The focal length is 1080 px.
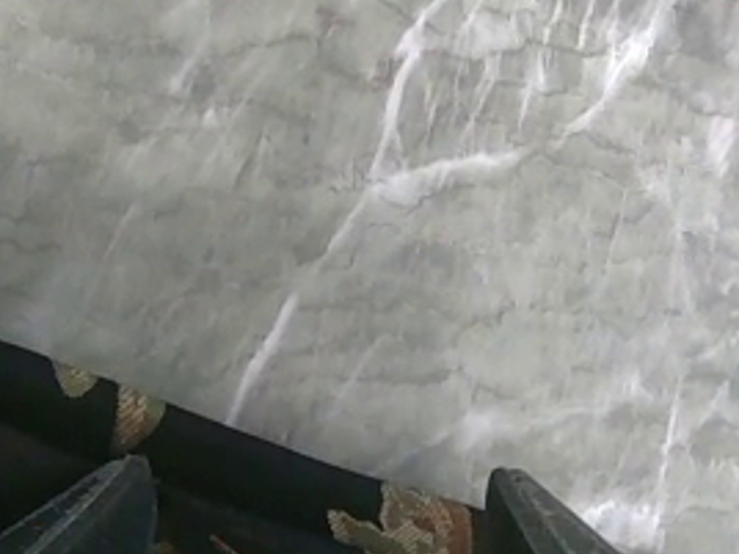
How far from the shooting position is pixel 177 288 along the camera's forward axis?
15.6 cm

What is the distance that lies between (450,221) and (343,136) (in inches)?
0.94

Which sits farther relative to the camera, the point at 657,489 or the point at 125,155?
the point at 657,489

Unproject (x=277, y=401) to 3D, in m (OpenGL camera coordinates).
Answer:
(-0.014, -0.019, -0.164)

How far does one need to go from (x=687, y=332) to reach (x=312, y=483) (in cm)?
8.4

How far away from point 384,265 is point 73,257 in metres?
0.050

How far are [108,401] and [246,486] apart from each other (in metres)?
0.025

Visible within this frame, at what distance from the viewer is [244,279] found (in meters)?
0.161

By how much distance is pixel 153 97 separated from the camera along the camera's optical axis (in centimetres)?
15.3

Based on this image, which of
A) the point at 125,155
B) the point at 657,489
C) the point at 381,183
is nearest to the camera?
the point at 125,155

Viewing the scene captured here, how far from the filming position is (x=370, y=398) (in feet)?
0.568

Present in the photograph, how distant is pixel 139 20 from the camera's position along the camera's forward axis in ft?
0.496

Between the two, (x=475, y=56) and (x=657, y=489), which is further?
(x=657, y=489)

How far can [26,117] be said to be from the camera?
14.4 centimetres

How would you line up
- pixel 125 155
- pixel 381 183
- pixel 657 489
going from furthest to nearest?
pixel 657 489 → pixel 381 183 → pixel 125 155

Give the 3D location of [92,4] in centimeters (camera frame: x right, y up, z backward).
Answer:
(-3.7, 3.7, -14.8)

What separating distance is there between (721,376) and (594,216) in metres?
0.046

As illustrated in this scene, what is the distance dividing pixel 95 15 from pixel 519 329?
0.086 meters

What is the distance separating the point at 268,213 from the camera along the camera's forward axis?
0.162 m

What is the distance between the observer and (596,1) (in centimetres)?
19.1

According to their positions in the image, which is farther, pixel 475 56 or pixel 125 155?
pixel 475 56

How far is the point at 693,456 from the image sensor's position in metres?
0.210

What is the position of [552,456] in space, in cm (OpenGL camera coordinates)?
(3.3, -3.2, -19.2)
